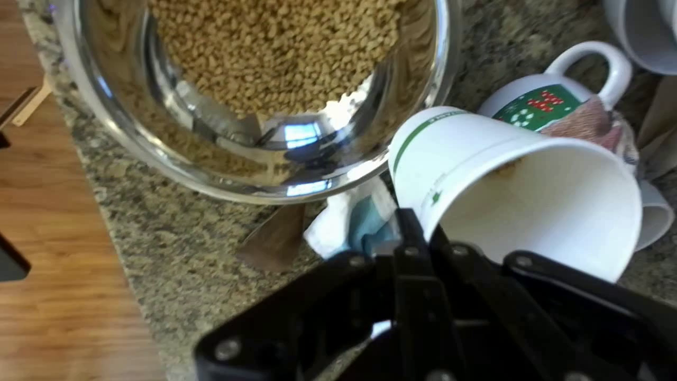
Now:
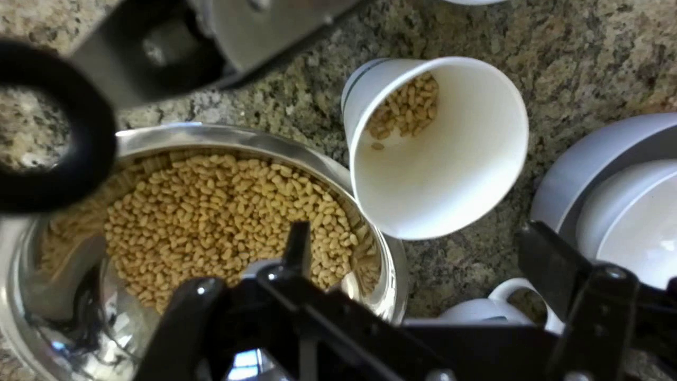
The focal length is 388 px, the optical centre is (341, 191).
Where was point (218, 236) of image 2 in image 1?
[261, 10]
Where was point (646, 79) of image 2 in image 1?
out of view
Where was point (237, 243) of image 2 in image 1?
[281, 19]
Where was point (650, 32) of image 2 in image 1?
out of view
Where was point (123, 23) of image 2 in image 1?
moved
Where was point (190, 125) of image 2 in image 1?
out of view
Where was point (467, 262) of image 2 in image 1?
[524, 33]
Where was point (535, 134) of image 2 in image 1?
out of view
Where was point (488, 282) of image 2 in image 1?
[545, 58]
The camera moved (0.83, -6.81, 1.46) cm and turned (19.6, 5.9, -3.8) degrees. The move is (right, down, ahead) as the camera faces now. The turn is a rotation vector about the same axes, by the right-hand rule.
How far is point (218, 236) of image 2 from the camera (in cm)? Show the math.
Same point in image 1: (261, 10)
Lens distortion: small
Without the rotation = (261, 10) rotated by (-19.6, -5.9, 3.8) degrees = (235, 146)
Shift in y = 146 - 236 = -90 px
Pixels from centre = 146 - 191 = -45 px
Depth = (focal length * move down - pixels from centre * move ahead) / shift = (388 * (-6.81) - (-45) * 1.46) / (-90) = (-2642.28 - (-65.7)) / (-90) = -2576.58 / (-90) = 28.6 cm
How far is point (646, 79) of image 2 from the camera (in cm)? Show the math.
Same point in image 1: out of view, so can't triangulate
Depth ≈ 29.7 cm
